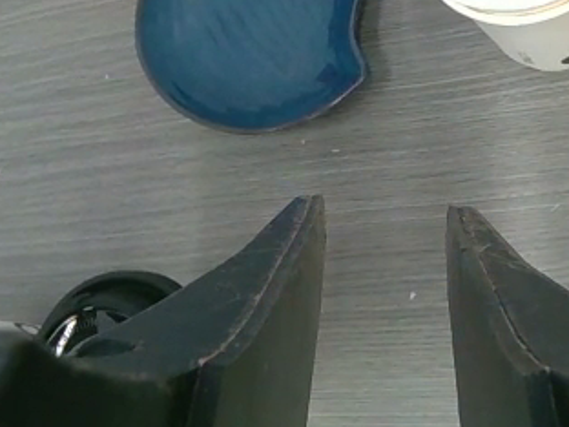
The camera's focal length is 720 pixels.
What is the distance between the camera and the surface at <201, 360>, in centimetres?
7.2 centimetres.

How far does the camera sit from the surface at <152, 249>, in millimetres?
451 millimetres.

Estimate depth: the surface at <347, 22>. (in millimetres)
377 millimetres.

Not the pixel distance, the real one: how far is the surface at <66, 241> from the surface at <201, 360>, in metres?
0.430 metres.

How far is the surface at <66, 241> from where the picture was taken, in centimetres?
48.2 centimetres.

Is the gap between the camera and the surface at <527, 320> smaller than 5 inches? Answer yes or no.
Yes.

